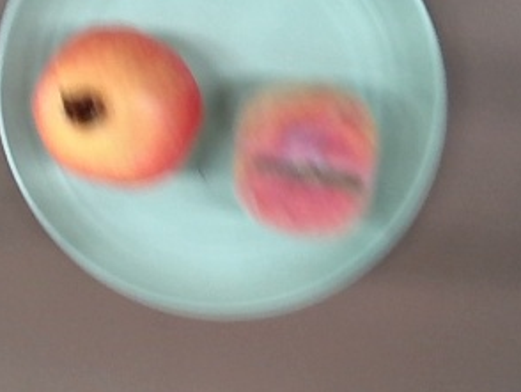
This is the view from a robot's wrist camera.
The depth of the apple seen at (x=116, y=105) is 11.7 in.
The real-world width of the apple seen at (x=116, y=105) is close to 2.9 in.
